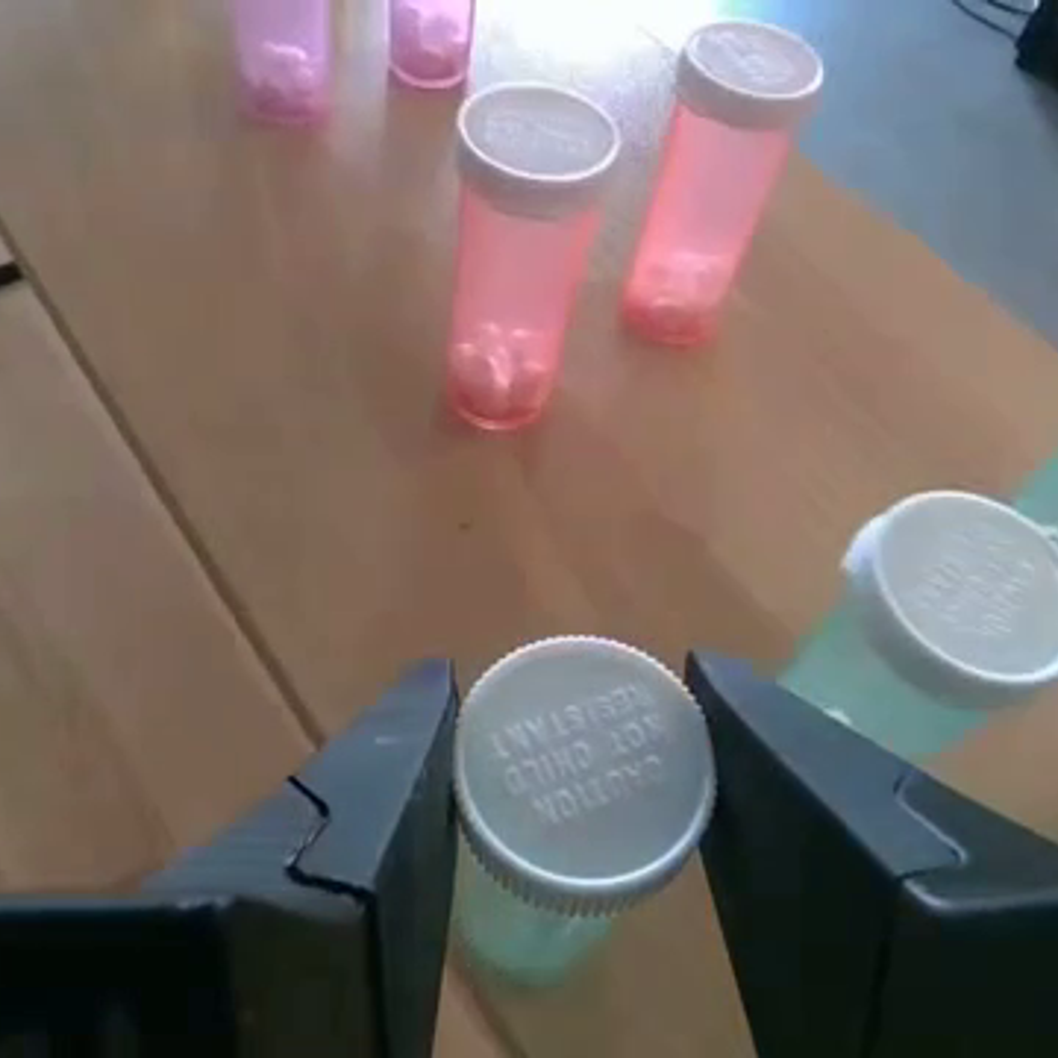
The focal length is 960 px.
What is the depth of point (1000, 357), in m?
0.227
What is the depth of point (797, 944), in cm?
7.4
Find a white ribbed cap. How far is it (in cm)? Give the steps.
Location: (971, 598)
Endpoints: (893, 507), (1037, 686)
Apparent size = √((1037 - 893)² + (686 - 507)²) = 230 px
Physical size ≈ 2.5 cm
Distance from the camera = focal length · physical size / apparent size = 960 · 2.5 / 230 = 10.4 cm
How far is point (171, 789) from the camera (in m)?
0.291
